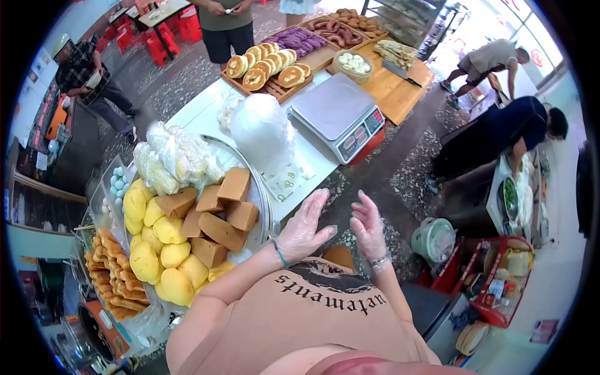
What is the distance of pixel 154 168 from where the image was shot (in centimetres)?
39.9

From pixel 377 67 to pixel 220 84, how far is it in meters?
0.885

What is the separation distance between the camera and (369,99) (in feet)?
2.445

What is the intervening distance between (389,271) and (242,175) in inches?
17.14

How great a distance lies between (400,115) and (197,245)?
102.6 centimetres

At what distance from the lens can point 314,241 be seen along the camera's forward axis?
0.348m

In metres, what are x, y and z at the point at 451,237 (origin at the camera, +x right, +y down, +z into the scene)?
(1.152, 0.356, 1.084)

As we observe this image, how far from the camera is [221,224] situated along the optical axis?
0.461 m

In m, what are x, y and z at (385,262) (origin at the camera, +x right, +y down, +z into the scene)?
(0.186, 0.156, 0.368)

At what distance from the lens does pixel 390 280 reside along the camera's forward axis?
35.8 cm

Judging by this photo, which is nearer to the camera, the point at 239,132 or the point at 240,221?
the point at 240,221

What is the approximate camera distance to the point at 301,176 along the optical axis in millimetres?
744

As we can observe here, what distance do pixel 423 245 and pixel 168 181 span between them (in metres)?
1.580

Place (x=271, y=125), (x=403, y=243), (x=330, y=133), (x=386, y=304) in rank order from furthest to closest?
1. (x=403, y=243)
2. (x=330, y=133)
3. (x=271, y=125)
4. (x=386, y=304)

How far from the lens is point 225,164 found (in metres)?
0.540

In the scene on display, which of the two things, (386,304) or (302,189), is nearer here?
(386,304)

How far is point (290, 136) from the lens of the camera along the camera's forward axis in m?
0.571

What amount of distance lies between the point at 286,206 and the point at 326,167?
0.730 feet

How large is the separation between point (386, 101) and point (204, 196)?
931 millimetres

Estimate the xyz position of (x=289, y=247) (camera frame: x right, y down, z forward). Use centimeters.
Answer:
(-1.9, 10.2, 33.9)

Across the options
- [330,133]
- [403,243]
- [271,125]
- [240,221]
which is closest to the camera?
[240,221]

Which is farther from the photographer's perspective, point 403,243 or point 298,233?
point 403,243

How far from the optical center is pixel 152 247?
1.394 ft
